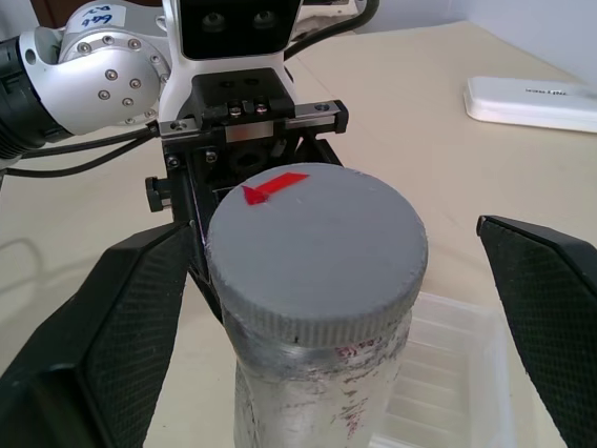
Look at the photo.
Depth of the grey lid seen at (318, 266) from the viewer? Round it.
8 centimeters, roughly.
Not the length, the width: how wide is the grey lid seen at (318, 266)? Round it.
Just about 5 centimeters.
